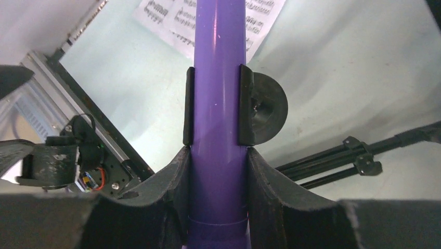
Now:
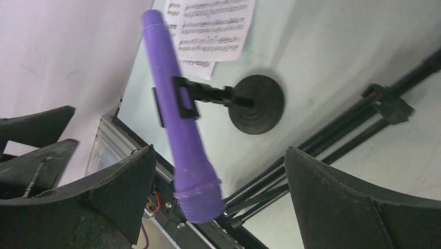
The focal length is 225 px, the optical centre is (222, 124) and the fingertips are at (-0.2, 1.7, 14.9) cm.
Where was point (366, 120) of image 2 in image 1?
[343, 165]
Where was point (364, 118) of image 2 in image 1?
[342, 163]
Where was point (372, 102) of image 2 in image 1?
[358, 156]
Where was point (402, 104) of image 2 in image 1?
[379, 165]
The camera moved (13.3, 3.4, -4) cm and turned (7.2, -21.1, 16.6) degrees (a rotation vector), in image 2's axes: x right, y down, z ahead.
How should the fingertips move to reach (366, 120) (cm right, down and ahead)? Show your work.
In image 1: (343, 165)
Lens distortion: small
Corrected for the turn = (343, 165) rotated by (-7.2, 21.1, -16.6) degrees = (505, 149)
Shift in x = 505 - 366 = 139 px
Pixels from centre = 505 - 222 = 283 px
Depth = (focal length × move right - pixels from centre × move ahead) / shift = (225 × 13.3 - 283 × (-4)) / 139 = (2992.5 - (-1132)) / 139 = 4124.5 / 139 = 29.7 cm
Right of the camera ≈ 19.3 cm
Down from the camera ≈ -0.5 cm
From the fingertips = (right, down, depth) - fingertips = (19.3, -0.5, 29.7) - (-0.2, 1.7, 14.9) = (19.5, -2.2, 14.8) cm
Between the fingers? no
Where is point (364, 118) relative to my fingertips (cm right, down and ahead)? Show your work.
In image 1: (342, 163)
Lens distortion: small
Corrected for the turn = (342, 163) rotated by (-7.2, 21.1, -16.6) degrees = (502, 147)
Shift in x = 502 - 364 = 138 px
Pixels from centre = 502 - 222 = 280 px
Depth = (focal length × move right - pixels from centre × move ahead) / shift = (225 × 13.3 - 280 × (-4)) / 138 = (2992.5 - (-1120)) / 138 = 4112.5 / 138 = 29.8 cm
Right of the camera ≈ 19.1 cm
Down from the camera ≈ -0.9 cm
From the fingertips = (right, down, depth) - fingertips = (19.1, -0.9, 29.8) - (-0.2, 1.7, 14.9) = (19.3, -2.6, 14.9) cm
Between the fingers? no
